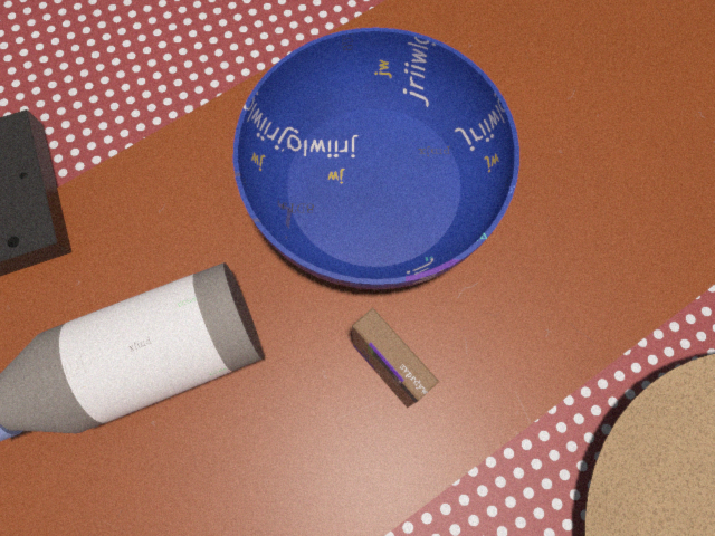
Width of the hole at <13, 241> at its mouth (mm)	6 mm
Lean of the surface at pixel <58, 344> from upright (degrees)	66°
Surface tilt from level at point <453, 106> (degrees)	58°
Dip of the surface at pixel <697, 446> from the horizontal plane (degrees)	0°
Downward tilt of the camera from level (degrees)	73°
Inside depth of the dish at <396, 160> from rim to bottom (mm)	42 mm
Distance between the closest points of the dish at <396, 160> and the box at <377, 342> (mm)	14 mm
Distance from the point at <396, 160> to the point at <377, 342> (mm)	127 mm
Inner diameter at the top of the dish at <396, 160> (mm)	135 mm
